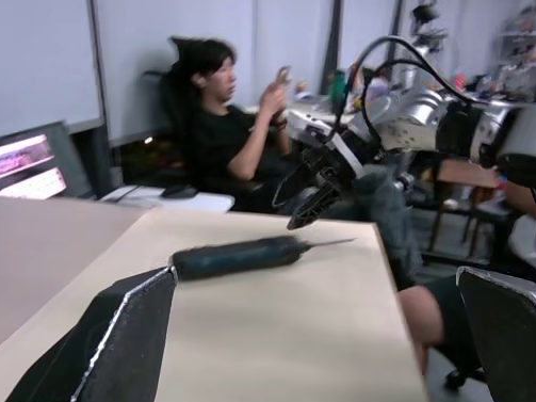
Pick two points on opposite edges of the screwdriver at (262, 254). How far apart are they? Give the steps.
Physical size ≈ 3.7 cm
Edges: (260, 239), (264, 268)
Apparent size = sqrt((264 - 260)^2 + (268 - 239)^2) = 29 px
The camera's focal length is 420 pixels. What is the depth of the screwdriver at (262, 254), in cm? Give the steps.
Depth = focal length * physical size / apparent size = 420 * 3.7 / 29 = 53.6 cm
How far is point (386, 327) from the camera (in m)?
0.447
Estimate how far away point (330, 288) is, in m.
0.514
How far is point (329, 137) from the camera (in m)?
0.519
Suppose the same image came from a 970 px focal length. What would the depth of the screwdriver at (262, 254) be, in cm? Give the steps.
Depth = focal length * physical size / apparent size = 970 * 3.7 / 29 = 123.8 cm
